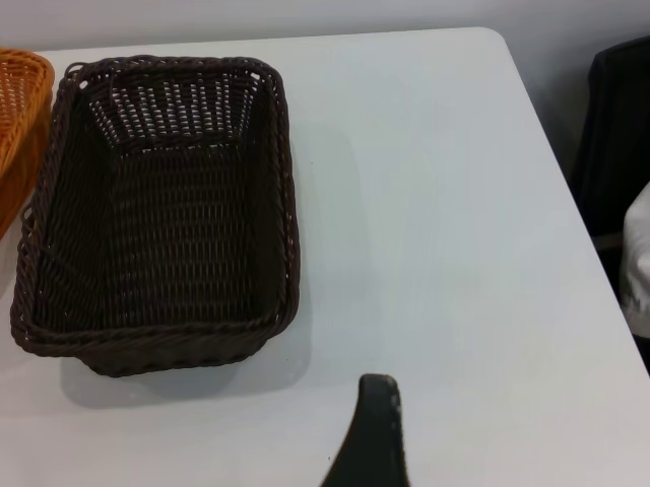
Compute the depth of the surface at (44, 113) in camera coordinates. In inches, please. A rough figure will do. Format: JSON Answer: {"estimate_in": 23}
Does the camera see the surface at (109, 232) from a shorter distance than the surface at (595, 27)? Format: JSON Answer: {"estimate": true}
Estimate depth: the surface at (481, 109). In inches, please. A rough figure will do. Format: JSON Answer: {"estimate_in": 26}
How long would a straight line from the surface at (210, 76) to the surface at (44, 113) be in inches? A rough figure will do. Format: JSON Answer: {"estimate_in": 6}
I'd like the distance from the camera to the surface at (210, 76). In inches, please. A rough figure will do. Format: JSON Answer: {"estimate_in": 23}
Find the depth of the surface at (203, 352). In inches, please. A rough figure will do. Format: JSON Answer: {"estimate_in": 18}
Please give distance of the surface at (481, 109) from the surface at (595, 27). In inches, please. A rough figure will do. Format: JSON Answer: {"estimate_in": 12}
